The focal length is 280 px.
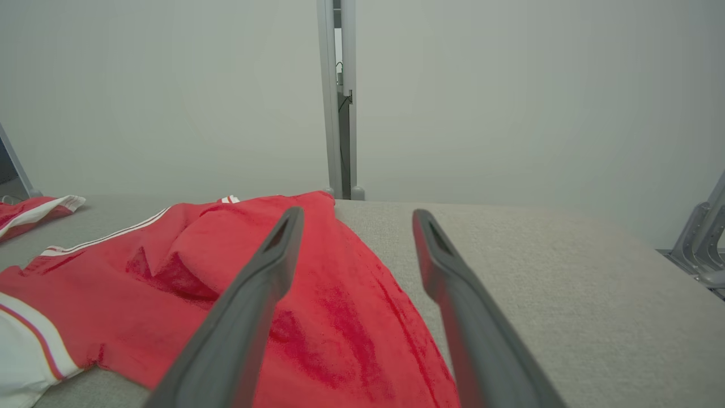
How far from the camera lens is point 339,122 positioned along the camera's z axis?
2.432 ft

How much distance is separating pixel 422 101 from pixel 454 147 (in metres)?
0.14

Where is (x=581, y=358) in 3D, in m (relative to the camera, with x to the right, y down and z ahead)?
(0.161, 0.100, 0.198)

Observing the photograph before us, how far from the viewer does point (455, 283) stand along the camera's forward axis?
0.253 ft

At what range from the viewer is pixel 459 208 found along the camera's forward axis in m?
0.42

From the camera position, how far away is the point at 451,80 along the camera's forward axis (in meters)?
0.65

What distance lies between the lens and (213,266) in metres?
0.23

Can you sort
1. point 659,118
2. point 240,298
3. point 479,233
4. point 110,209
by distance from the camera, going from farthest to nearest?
1. point 659,118
2. point 110,209
3. point 479,233
4. point 240,298

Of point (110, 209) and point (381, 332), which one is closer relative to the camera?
point (381, 332)

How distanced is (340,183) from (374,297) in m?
0.61

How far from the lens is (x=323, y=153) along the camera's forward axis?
2.489ft

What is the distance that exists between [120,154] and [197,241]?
849 mm

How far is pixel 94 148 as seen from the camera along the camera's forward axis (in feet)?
2.69

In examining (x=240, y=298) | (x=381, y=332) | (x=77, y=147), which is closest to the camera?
(x=240, y=298)

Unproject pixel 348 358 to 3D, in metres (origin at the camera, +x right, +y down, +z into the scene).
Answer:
(-0.010, 0.093, 0.190)

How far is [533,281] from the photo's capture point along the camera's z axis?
27.1 cm

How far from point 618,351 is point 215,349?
27.9 centimetres

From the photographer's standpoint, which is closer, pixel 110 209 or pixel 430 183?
pixel 110 209

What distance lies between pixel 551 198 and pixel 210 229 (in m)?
0.84

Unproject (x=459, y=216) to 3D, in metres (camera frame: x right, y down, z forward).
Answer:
(0.138, -0.012, 0.397)

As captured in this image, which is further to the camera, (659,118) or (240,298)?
(659,118)

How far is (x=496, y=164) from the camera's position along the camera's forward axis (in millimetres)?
735

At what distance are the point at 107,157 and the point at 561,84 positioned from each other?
4.175 ft
